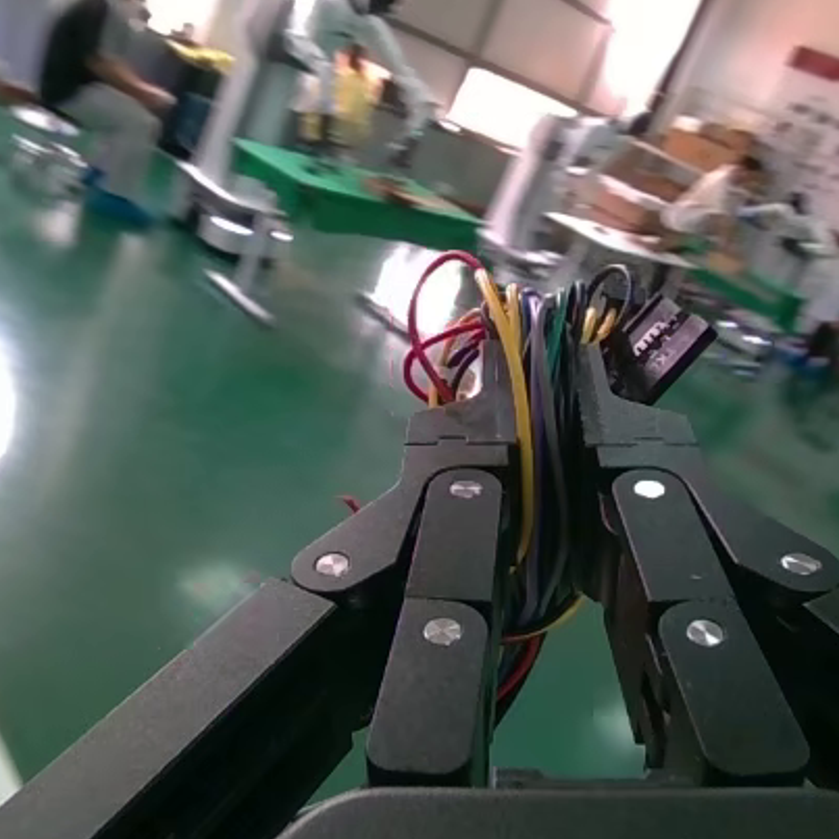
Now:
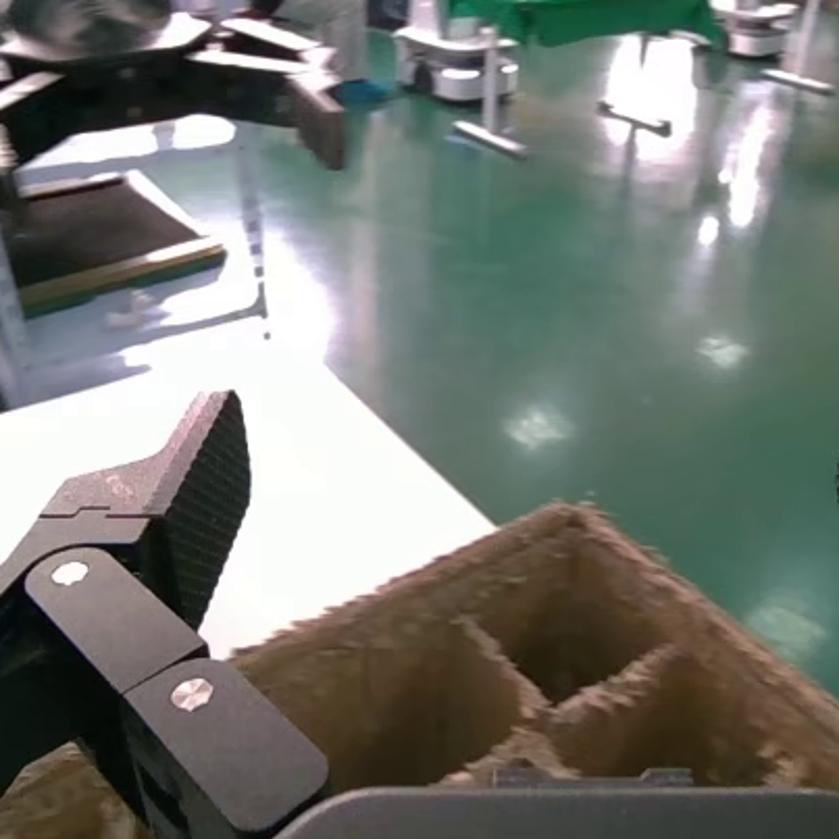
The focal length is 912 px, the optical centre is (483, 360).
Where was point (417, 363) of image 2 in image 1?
[76, 519]
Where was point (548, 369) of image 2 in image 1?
[218, 552]
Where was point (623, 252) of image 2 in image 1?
[335, 450]
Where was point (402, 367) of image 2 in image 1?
[60, 520]
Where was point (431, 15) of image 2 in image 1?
[219, 163]
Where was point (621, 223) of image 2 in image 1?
[343, 420]
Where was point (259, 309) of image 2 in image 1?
out of view
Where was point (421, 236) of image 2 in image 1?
[133, 379]
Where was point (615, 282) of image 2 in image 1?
[318, 478]
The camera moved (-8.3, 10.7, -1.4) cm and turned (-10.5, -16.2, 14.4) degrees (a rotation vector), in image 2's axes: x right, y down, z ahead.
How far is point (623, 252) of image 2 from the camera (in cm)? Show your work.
Match in image 1: (335, 450)
Lens distortion: small
Without the rotation = (335, 450) rotated by (10.5, 16.2, -14.4) degrees = (599, 284)
Disparity in y = 284 − 252 = 32 px
Pixels from centre = 284 − 360 = -76 px
Depth = (focal length × move down − pixels from centre × move ahead) / disparity = (912 × 10.7 − (-76) × (-1.4)) / 32 = (9758.4 − 106.4) / 32 = 9652 / 32 = 301.6 cm
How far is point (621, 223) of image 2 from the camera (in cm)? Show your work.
Match in image 1: (343, 420)
Lens distortion: small
Without the rotation = (343, 420) rotated by (10.5, 16.2, -14.4) degrees = (599, 253)
Disparity in y = 253 − 223 = 30 px
Pixels from centre = 253 − 360 = -107 px
Depth = (focal length × move down − pixels from centre × move ahead) / disparity = (912 × 10.7 − (-107) × (-1.4)) / 30 = (9758.4 − 149.8) / 30 = 9608.6 / 30 = 320.3 cm
